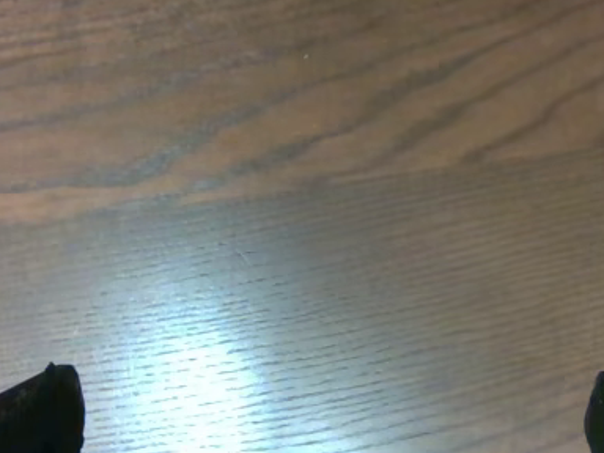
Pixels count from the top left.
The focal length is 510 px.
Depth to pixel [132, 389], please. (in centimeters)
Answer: 27.5cm.
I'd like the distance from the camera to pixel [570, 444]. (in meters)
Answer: Somewhere near 0.274m.
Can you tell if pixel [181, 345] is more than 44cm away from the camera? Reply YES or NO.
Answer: NO
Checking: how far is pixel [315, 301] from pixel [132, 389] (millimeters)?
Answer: About 108mm.
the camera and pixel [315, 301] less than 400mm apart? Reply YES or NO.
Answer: YES
